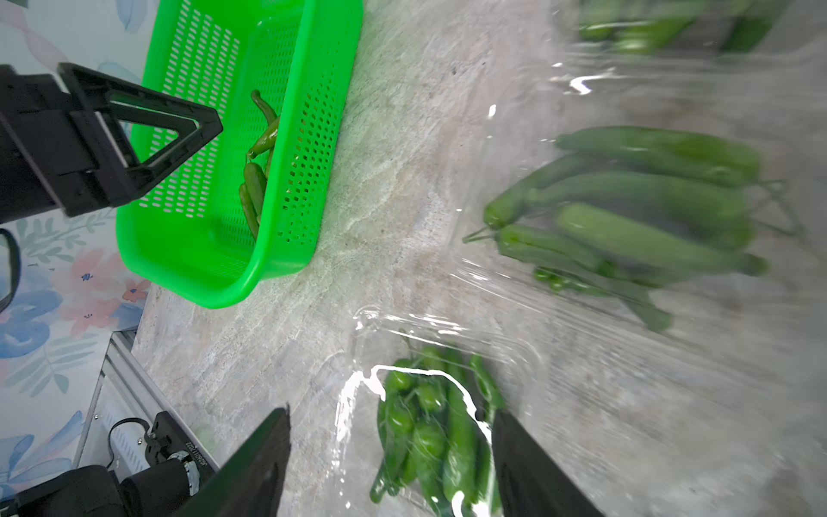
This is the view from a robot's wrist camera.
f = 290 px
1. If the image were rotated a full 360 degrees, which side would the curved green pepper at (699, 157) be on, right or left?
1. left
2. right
2.
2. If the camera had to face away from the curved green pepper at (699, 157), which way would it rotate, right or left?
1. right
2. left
2.
